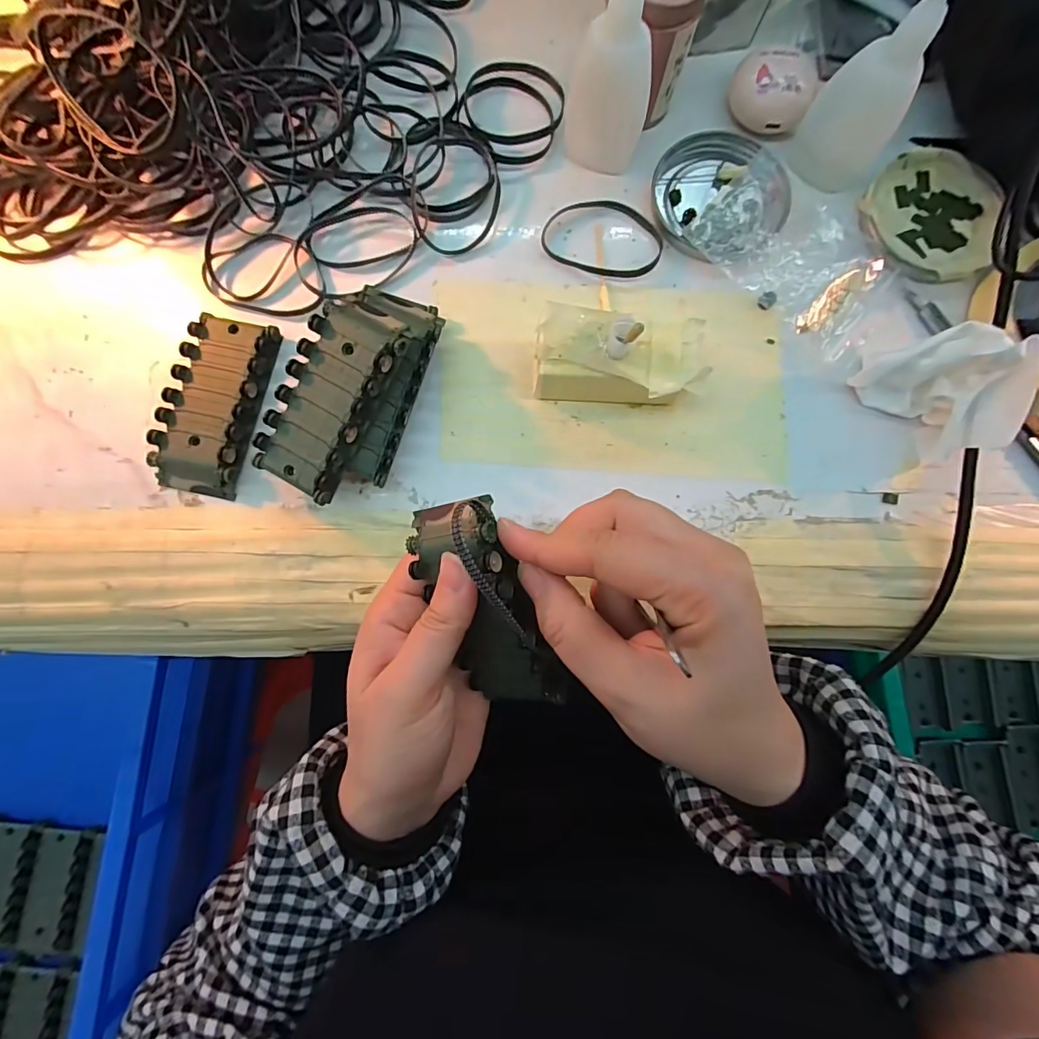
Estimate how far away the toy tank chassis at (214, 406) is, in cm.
25.5
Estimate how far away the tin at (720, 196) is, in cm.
27.5
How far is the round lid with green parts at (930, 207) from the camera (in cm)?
27.7
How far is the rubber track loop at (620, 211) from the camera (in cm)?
27.6
